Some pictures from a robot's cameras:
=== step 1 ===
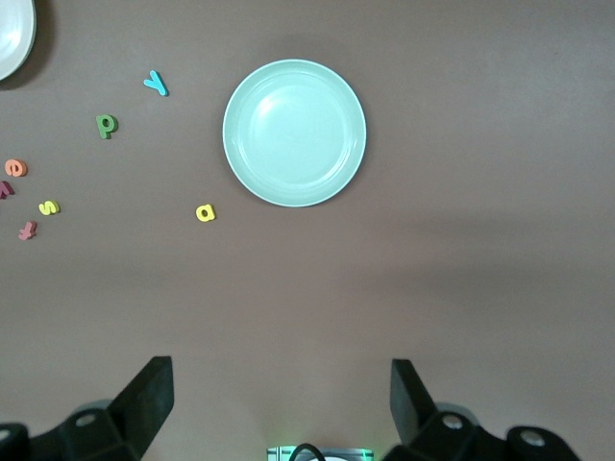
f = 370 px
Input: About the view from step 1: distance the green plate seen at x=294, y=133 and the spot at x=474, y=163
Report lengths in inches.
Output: 10.5 in
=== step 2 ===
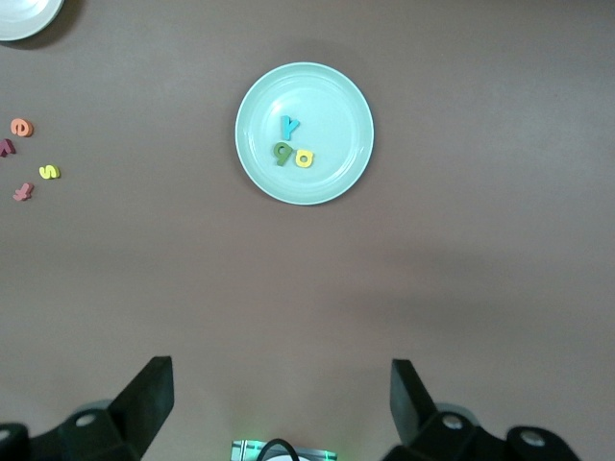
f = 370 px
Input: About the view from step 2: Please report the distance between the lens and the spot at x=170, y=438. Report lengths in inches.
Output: 26.8 in
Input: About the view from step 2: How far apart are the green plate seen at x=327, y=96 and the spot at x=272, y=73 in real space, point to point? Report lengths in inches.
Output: 3.3 in
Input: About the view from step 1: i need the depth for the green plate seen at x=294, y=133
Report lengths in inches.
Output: 20.9 in
